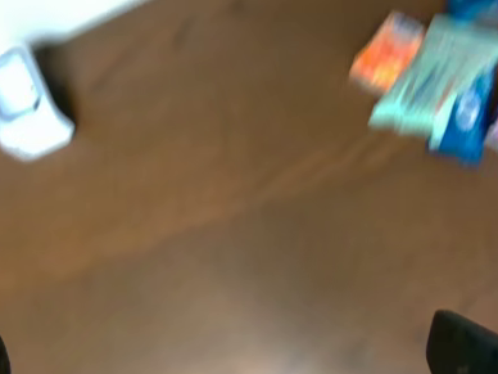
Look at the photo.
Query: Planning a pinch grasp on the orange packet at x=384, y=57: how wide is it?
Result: Probably around 1.9 inches.
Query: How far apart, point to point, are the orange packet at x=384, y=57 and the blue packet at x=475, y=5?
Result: Straight line: 4.2 inches.
